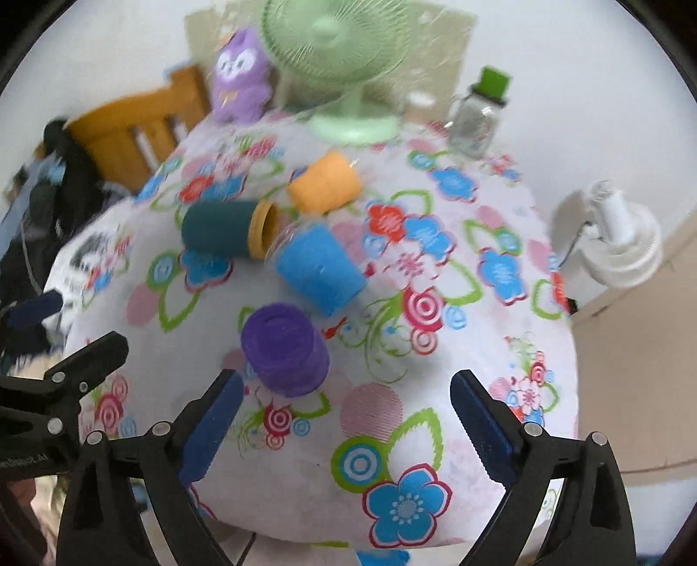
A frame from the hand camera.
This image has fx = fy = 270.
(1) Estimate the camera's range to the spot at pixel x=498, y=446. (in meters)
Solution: Roughly 0.066 m.
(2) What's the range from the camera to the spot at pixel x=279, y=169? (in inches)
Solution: Maybe 14.8 in.
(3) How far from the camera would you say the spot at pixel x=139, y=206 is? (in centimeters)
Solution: It's about 33.9 cm away.
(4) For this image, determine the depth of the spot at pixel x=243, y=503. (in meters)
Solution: Roughly 0.185 m.
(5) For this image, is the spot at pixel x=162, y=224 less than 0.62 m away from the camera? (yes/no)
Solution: Yes
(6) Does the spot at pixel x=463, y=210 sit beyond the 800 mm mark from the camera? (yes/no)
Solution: No
